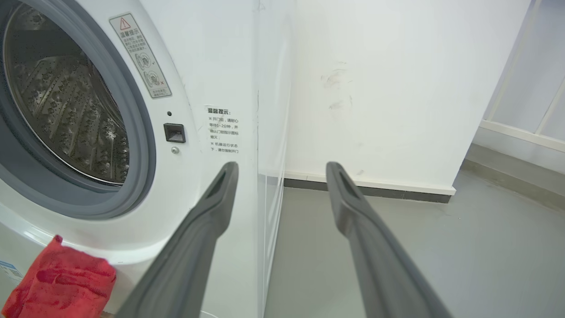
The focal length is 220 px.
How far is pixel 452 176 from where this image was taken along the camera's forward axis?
0.87m

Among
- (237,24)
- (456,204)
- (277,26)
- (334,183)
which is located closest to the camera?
(334,183)

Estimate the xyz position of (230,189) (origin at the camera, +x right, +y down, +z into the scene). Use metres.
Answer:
(-0.022, 0.013, 0.096)

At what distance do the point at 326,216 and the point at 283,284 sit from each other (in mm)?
313

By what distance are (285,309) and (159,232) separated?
37.9cm

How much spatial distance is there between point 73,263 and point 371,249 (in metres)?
0.49

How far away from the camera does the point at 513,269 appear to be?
2.140 ft

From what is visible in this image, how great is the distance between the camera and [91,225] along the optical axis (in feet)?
1.18

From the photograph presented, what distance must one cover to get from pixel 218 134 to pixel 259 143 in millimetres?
44

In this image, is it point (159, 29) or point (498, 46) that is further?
point (498, 46)

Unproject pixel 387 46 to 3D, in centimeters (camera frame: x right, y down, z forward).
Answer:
(33.4, -35.8, 70.4)

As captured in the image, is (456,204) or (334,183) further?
(456,204)

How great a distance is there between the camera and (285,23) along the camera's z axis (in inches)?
13.69

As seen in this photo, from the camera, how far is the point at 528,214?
876 mm

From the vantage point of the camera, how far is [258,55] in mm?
194

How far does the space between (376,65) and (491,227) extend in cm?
73.3

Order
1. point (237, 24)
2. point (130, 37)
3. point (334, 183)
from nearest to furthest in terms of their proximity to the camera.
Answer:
point (334, 183), point (237, 24), point (130, 37)

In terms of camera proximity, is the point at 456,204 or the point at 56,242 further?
the point at 456,204

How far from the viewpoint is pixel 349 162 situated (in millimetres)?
900

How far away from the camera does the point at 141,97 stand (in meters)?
0.24

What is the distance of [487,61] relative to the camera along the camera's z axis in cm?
68.5

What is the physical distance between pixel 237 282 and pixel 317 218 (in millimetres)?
518

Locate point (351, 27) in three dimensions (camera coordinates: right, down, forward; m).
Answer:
(0.216, -0.413, 0.693)
